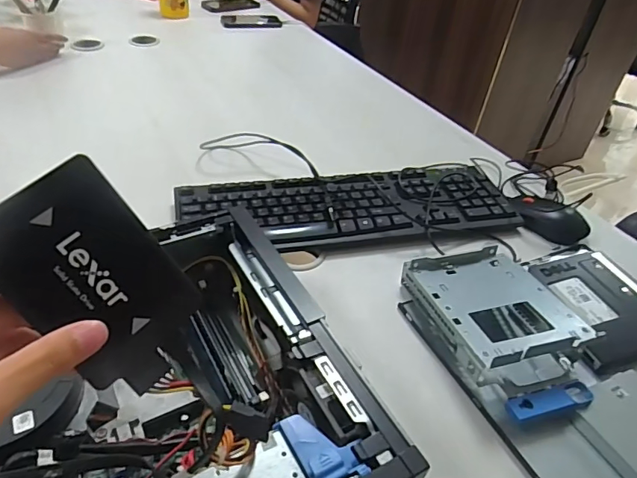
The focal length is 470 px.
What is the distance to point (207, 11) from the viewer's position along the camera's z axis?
132.5 centimetres

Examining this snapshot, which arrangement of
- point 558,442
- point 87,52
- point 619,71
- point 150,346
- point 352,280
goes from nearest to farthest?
point 150,346 → point 558,442 → point 352,280 → point 87,52 → point 619,71

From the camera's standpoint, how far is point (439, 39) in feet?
6.798

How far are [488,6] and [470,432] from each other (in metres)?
1.850

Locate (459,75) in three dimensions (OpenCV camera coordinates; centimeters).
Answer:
(59.3, -68.6, 199.3)

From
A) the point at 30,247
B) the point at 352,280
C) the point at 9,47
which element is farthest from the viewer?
the point at 9,47

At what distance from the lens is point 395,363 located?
1.484 ft

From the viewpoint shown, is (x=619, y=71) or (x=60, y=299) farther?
(x=619, y=71)

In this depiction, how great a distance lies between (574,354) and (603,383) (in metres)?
0.039

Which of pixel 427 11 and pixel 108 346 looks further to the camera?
pixel 427 11

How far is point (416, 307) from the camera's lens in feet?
1.677

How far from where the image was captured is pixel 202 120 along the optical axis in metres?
0.809

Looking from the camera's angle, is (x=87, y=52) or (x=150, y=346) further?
(x=87, y=52)

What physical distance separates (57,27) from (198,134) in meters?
0.528

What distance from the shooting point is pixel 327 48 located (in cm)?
115.2

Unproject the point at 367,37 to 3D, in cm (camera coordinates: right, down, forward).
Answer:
(24.8, -103.0, 241.5)

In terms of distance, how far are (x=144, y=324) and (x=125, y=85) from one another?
79.0 centimetres

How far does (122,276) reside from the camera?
0.782 ft

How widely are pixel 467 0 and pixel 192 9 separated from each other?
116.7cm

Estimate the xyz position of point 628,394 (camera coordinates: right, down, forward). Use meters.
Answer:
(0.285, 0.143, 0.439)

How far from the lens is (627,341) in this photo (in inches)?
18.98

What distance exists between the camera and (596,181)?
2442 millimetres

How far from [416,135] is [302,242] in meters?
0.383
